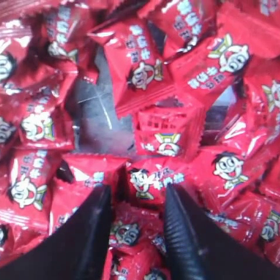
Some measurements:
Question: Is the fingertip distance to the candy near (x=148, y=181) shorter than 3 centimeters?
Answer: yes

